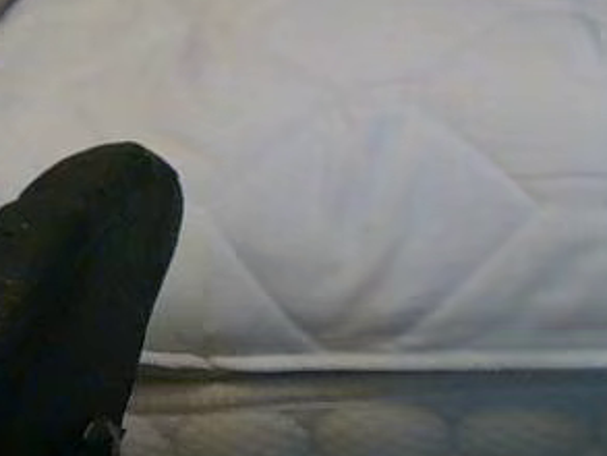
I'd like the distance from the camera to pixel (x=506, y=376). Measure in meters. Around 0.398 m.
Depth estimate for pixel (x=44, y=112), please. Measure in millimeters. I'd estimate 491 mm.
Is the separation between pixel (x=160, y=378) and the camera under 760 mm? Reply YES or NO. YES.
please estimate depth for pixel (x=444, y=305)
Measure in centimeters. Somewhere near 39.7 cm.
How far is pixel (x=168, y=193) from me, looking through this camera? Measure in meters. I'd say 0.103 m.
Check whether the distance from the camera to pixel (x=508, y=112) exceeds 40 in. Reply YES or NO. NO.
